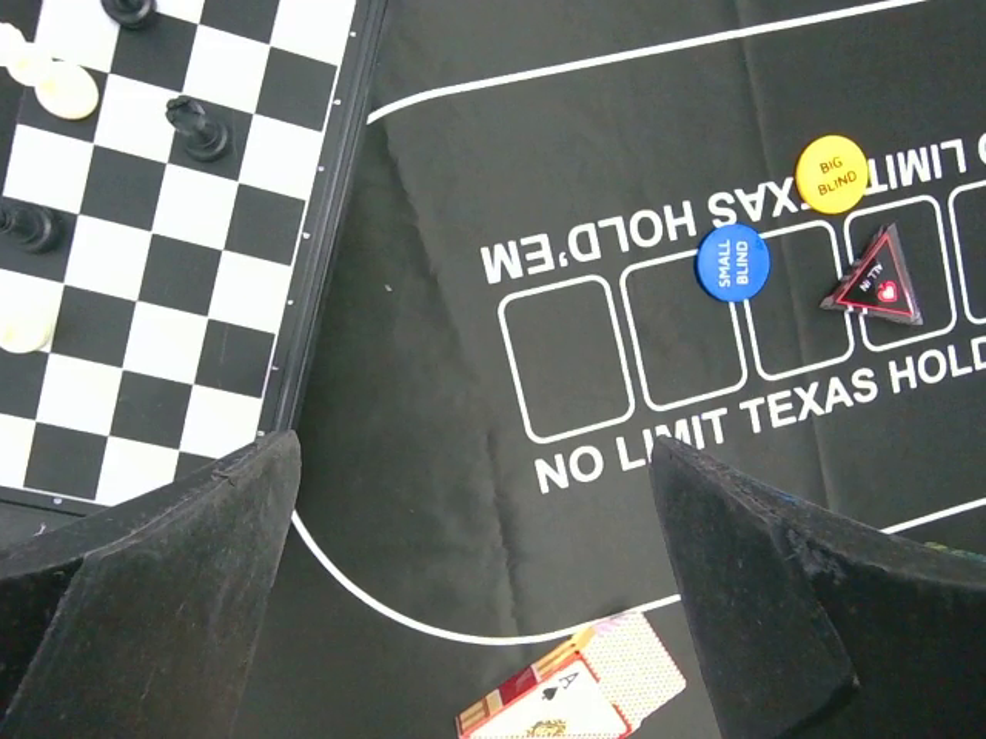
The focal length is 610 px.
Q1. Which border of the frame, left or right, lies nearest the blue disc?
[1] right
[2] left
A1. 1

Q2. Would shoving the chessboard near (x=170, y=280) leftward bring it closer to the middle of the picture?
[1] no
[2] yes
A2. 1

